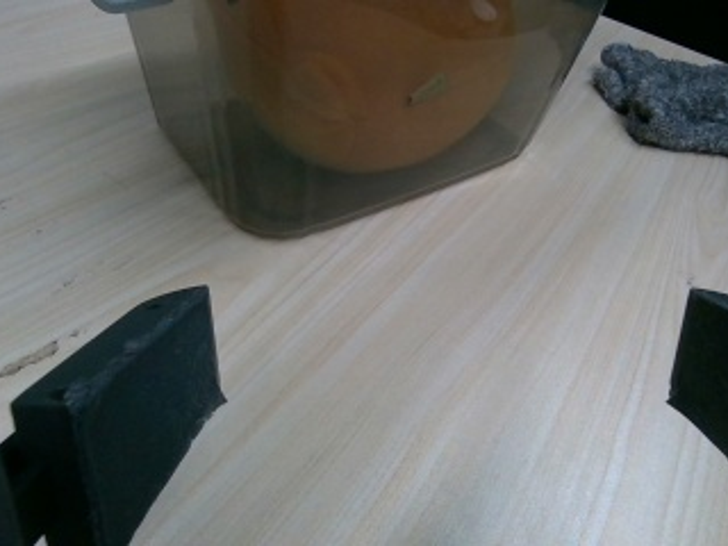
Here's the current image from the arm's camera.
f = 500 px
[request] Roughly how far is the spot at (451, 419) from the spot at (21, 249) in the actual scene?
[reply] That's roughly 18.4cm.
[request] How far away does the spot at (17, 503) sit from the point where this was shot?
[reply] Roughly 5.5cm.
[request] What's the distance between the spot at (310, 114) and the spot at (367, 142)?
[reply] 3.3cm or so.
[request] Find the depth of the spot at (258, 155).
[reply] Somewhere near 19.4cm.
